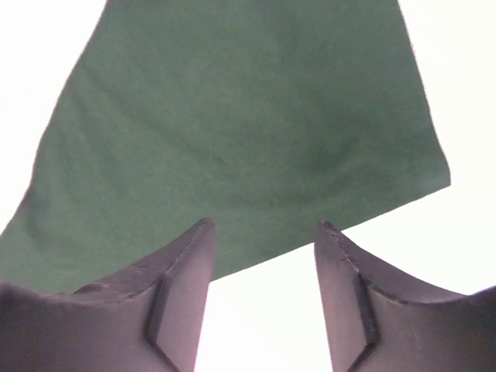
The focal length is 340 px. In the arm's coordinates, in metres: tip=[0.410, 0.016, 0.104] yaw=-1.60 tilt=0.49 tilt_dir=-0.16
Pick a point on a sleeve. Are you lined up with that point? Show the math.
Sleeve: pixel (254, 116)
Going straight down, the gripper lands at: (256, 162)
Gap right in the image ≈ -0.001 m
Gap up in the image ≈ 0.032 m
Image right, in the arm's axes = (cos(yaw), sin(yaw)) = (cos(-1.60), sin(-1.60)) = (-0.029, -1.000)
Image up, in the arm's axes = (-sin(yaw), cos(yaw)) = (1.000, -0.029)
Move = gap right · image right + gap up · image up = -0.001 · (-0.029, -1.000) + 0.032 · (1.000, -0.029) = (0.032, 0.000) m
Goal = tip + move = (0.410, 0.016) + (0.032, 0.000) = (0.442, 0.016) m
Length of the move = √(0.032² + 0.000²) = 0.032 m
Lined up (within 0.02 m)? 0.032 ≥ 0.02, so no
